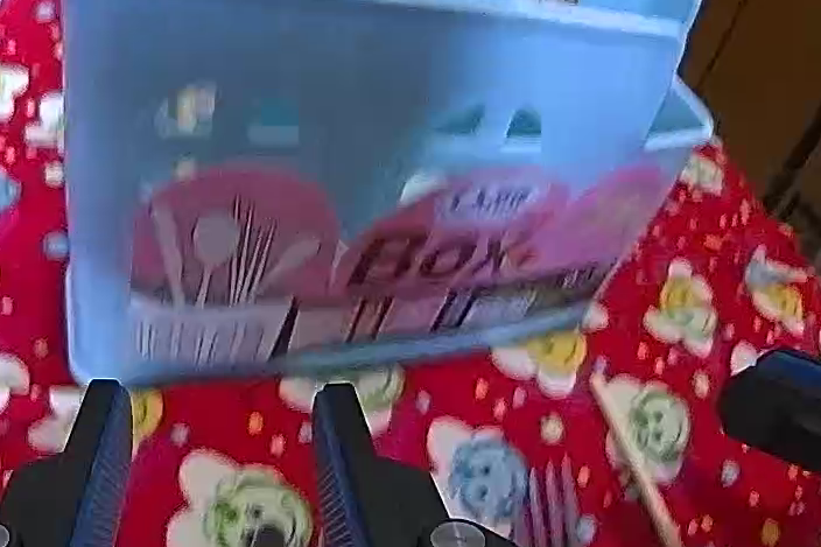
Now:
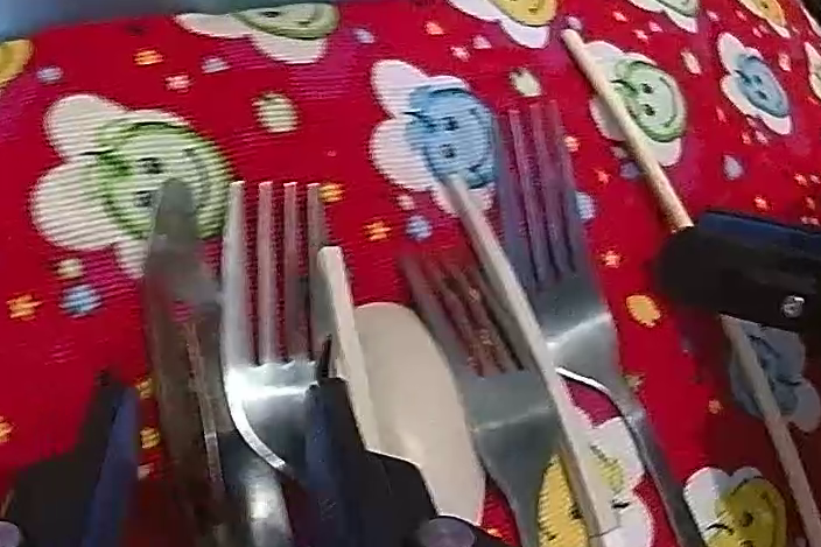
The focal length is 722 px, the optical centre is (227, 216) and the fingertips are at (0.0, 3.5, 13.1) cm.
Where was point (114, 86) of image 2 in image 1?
[229, 447]
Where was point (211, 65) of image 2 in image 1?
[304, 431]
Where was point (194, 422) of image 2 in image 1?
out of view
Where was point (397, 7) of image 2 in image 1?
[453, 370]
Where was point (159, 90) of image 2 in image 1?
[263, 452]
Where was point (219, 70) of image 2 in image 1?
[310, 435]
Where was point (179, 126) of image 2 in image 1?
[276, 483]
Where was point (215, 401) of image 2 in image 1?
out of view
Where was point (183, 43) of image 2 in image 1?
[284, 409]
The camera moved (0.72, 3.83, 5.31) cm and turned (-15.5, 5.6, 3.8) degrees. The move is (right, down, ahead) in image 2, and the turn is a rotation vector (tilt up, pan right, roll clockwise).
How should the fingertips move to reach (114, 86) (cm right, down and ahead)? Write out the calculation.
Match in image 1: (229, 447)
Lens distortion: too large to triangulate
Depth ≈ 14.7 cm
Right of the camera = (x - centre x) × depth / focal length = (114 - 227) × 14.7 / 722 = -2.3 cm
Down from the camera = (y - centre y) × depth / focal length = (86 - 216) × 14.7 / 722 = -2.6 cm
From the fingertips = (right, down, depth) - fingertips = (-2.3, -2.6, 14.7) - (0.0, 3.5, 13.1) = (-2.3, -6.1, 1.6) cm
Would the fingertips close on that exact spot? no
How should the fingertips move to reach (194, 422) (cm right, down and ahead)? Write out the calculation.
Match in image 1: out of view, so can't triangulate
Depth ≈ 12.5 cm
Right of the camera = (x - centre x) × depth / focal length = (194 - 227) × 12.5 / 722 = -0.6 cm
Down from the camera = (y - centre y) × depth / focal length = (422 - 216) × 12.5 / 722 = 3.6 cm
From the fingertips = (right, down, depth) - fingertips = (-0.6, 3.6, 12.5) - (0.0, 3.5, 13.1) = (-0.6, 0.1, -0.6) cm
Would the fingertips close on that exact spot? yes
